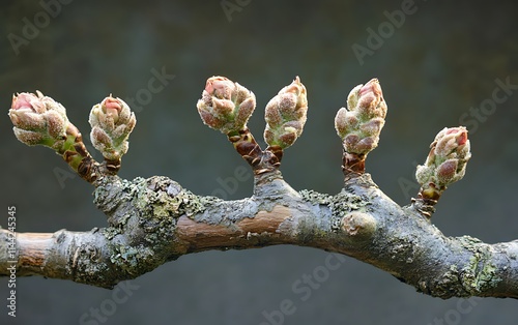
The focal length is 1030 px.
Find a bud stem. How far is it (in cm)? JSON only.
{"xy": [254, 152], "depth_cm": 17.7}
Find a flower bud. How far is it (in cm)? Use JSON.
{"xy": [362, 118], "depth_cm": 17.0}
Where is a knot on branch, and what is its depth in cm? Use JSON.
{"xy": [358, 225], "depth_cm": 16.9}
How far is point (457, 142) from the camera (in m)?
0.171
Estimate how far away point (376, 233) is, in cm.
17.2
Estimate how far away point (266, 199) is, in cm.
17.4
